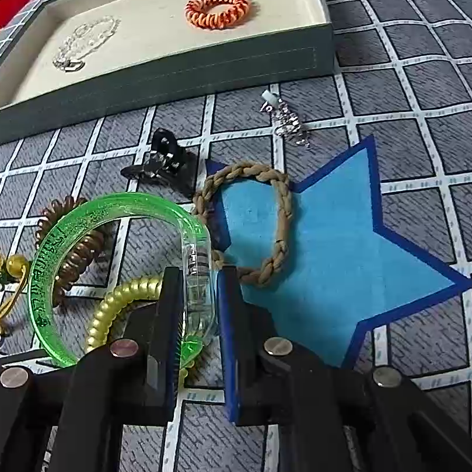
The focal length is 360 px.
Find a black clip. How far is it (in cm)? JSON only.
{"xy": [169, 165], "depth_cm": 17.8}
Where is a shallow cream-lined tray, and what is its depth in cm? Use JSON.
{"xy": [156, 59], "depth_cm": 19.6}
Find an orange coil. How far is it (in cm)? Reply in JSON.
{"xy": [237, 2], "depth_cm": 25.1}
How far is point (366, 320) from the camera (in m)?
0.120
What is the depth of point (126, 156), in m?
0.210
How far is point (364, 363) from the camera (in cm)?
11.1
